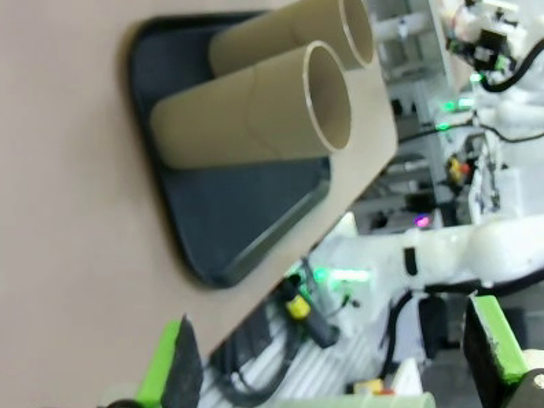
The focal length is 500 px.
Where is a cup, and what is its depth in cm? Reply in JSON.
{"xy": [283, 107], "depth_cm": 34.5}
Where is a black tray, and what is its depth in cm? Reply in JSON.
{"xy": [231, 213], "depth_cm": 50.5}
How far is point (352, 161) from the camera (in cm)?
82.0
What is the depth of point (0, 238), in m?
0.280
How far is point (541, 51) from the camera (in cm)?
92.9
